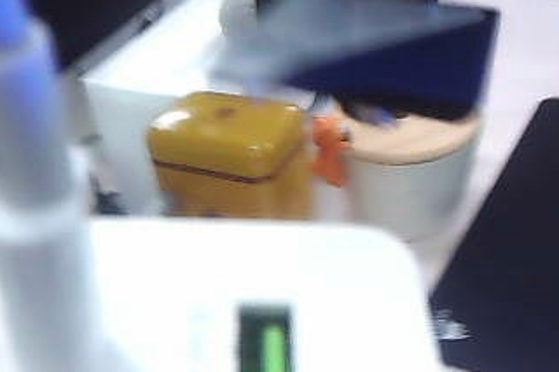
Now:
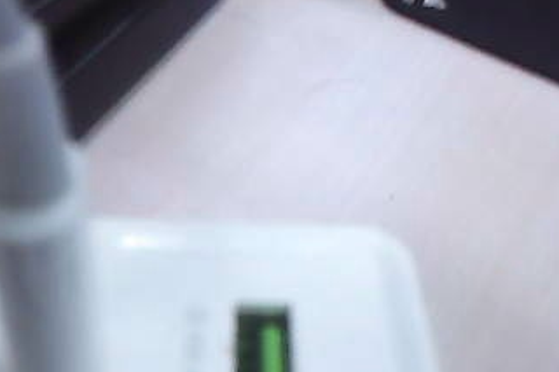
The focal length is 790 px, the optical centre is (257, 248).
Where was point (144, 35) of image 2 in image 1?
out of view
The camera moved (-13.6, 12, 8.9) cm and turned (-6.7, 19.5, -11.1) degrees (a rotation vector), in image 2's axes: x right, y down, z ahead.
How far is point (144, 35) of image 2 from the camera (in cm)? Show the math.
Match in image 1: out of view, so can't triangulate
Estimated depth ~ 28.2 cm
